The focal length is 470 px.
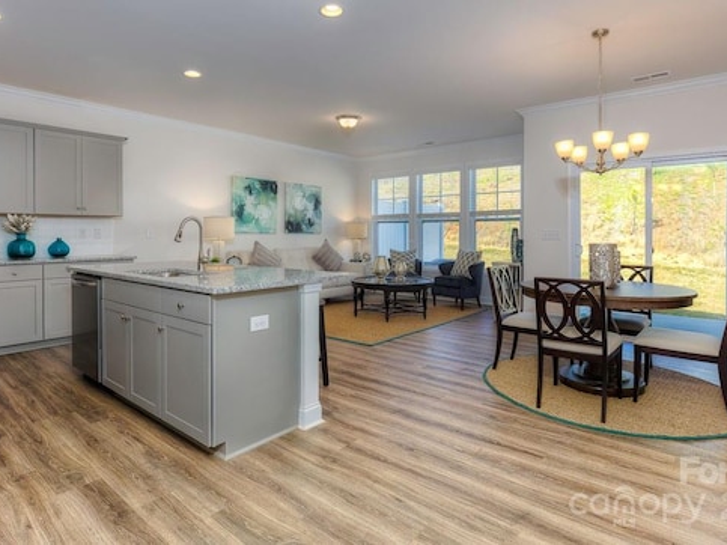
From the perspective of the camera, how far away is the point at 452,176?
8254 millimetres

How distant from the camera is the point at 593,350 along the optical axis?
9.94 ft

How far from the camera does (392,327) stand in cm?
581

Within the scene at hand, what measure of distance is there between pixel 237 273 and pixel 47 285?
9.21 feet

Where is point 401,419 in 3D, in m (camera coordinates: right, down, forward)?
(0.24, 0.93, 2.99)

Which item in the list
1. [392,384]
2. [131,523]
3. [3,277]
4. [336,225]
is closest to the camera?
[131,523]

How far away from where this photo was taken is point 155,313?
2736mm

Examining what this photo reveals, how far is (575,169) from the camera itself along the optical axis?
17.7 ft

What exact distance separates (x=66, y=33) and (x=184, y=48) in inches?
32.8

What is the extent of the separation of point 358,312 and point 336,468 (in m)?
4.49

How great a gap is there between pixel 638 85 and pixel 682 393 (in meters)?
3.11

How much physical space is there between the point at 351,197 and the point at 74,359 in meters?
6.34

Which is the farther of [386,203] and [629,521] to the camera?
[386,203]

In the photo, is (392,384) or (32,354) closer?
(392,384)

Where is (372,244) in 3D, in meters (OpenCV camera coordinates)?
(0.17, -0.56, 9.36)

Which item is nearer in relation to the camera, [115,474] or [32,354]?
[115,474]

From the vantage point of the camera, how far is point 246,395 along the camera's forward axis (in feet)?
8.31

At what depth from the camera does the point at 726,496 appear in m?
2.13

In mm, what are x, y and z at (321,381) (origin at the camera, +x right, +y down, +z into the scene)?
(-335, 862, 3695)

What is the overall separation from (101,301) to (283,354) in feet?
5.09

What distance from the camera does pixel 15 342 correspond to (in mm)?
4483

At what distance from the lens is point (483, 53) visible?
12.9 ft

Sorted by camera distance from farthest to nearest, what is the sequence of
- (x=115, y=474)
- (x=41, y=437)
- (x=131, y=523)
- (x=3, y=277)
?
(x=3, y=277) > (x=41, y=437) > (x=115, y=474) > (x=131, y=523)
